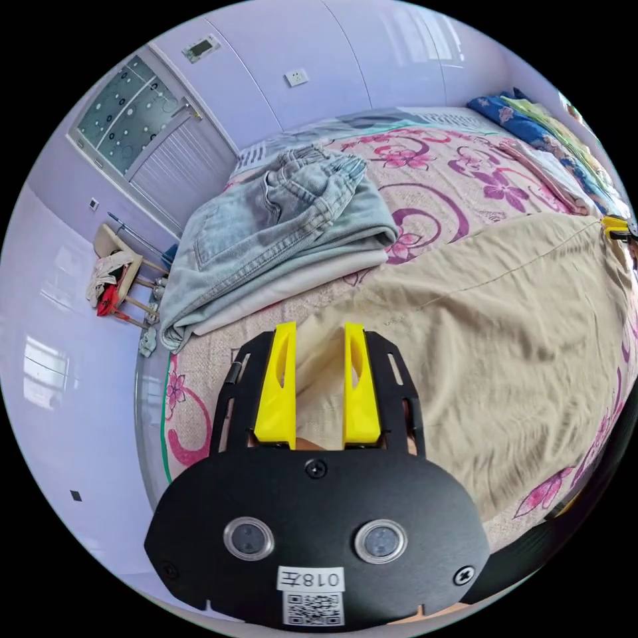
- distance from camera to pixel [367, 250]: 10.5 inches
- depth of pixel [281, 181]: 9.8 inches
- farther item, pixel [158, 290] vs pixel [322, 183]: Pixel [158, 290]
